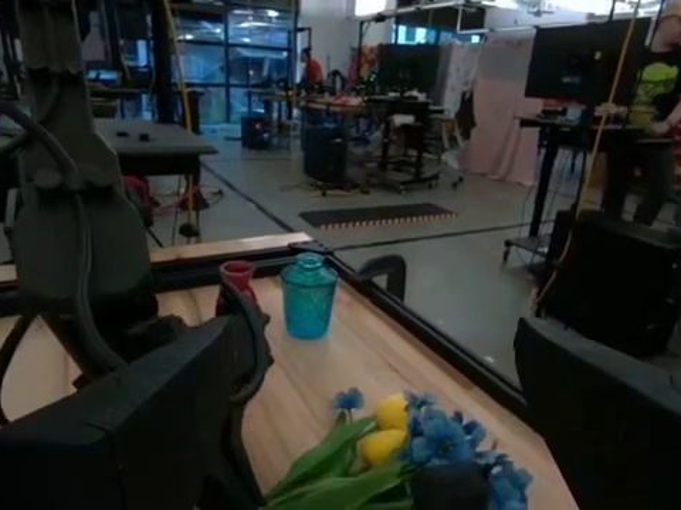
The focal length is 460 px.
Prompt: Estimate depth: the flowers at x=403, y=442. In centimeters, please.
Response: 35.6

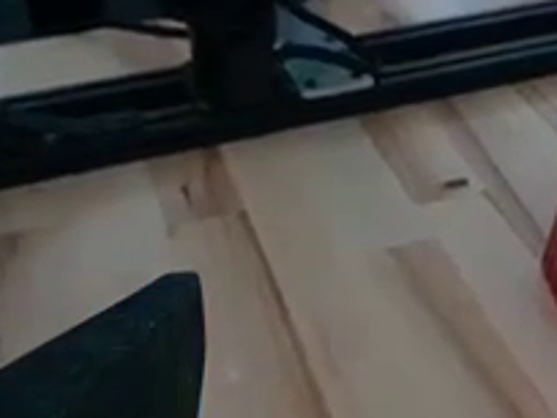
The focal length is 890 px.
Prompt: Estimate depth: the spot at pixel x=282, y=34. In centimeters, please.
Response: 59.0

